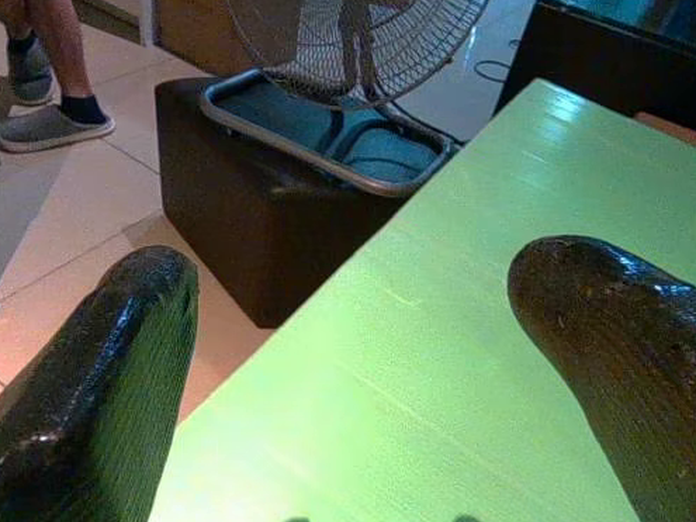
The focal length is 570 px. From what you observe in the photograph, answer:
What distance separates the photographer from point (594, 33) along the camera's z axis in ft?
2.679

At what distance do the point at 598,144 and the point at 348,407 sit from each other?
371 mm

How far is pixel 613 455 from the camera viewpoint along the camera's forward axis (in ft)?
0.272

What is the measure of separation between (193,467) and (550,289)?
0.655ft

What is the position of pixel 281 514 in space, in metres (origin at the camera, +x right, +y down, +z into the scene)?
(-0.028, 0.105, 0.238)

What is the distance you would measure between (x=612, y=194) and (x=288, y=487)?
0.352m

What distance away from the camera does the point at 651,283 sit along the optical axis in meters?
0.078

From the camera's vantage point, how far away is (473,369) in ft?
1.003

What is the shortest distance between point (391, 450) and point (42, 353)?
0.220 metres

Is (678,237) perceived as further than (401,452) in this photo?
Yes

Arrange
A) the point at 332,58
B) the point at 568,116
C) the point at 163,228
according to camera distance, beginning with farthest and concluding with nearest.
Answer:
the point at 163,228, the point at 332,58, the point at 568,116

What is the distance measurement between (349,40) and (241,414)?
0.668 m

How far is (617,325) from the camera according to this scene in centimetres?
7.9

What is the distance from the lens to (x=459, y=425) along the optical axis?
281 mm

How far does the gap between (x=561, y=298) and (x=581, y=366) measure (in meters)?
0.011

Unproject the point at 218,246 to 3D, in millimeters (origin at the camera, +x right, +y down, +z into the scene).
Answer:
(-223, -23, 972)

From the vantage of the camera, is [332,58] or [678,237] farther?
[332,58]

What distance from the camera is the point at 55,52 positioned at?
44.94 inches

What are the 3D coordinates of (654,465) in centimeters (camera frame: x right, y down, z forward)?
(3.9, 2.6, 7.4)

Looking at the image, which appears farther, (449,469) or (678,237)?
(678,237)

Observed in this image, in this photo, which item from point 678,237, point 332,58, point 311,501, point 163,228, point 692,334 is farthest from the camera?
point 163,228

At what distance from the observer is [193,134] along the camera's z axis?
2.934 ft

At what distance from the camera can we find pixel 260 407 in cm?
27.1
